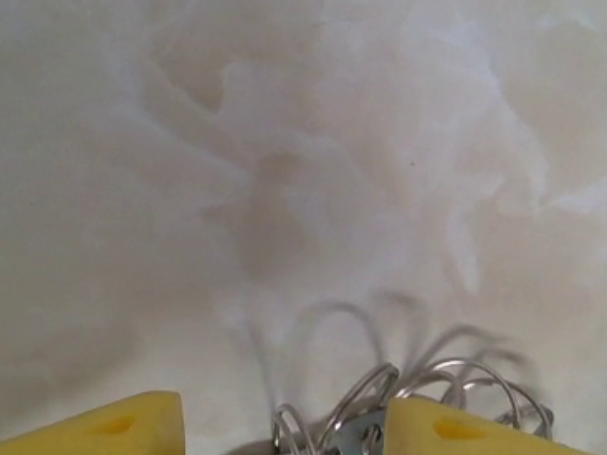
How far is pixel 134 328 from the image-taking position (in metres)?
0.106

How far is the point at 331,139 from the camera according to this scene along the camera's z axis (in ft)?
0.387

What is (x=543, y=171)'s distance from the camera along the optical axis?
14.5 centimetres

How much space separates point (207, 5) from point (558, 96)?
8.3 cm

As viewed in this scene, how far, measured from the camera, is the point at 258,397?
11.9 centimetres

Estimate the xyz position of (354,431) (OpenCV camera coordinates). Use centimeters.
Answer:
(1.0, 4.0, 13.1)

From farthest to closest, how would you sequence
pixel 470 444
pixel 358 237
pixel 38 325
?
pixel 358 237 → pixel 38 325 → pixel 470 444

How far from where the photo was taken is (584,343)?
16.1 cm

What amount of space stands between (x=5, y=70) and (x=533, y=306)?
11.9 centimetres

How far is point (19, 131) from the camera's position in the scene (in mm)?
92

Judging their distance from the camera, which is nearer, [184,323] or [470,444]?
[470,444]

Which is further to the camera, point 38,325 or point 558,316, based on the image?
point 558,316

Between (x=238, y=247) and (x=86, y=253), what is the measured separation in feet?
0.084

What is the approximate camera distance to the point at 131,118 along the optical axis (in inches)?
3.93

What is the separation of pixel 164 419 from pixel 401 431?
1.18 inches

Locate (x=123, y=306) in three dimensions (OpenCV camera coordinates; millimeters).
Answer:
(-29, 13, 104)

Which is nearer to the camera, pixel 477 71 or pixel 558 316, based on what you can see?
pixel 477 71

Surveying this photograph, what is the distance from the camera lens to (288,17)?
11.0 centimetres

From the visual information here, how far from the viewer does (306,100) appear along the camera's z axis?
0.375 ft

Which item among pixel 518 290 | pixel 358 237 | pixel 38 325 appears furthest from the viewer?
pixel 518 290

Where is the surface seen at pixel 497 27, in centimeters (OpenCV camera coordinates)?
(4.0, -4.1, 13.3)

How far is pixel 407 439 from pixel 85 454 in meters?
0.038
